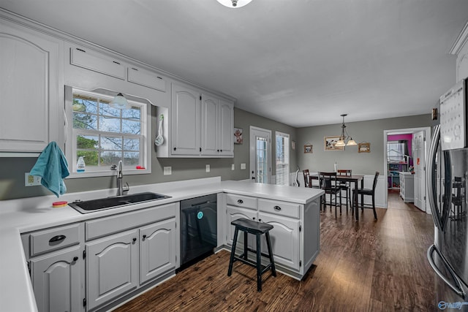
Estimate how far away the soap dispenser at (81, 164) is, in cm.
202.5
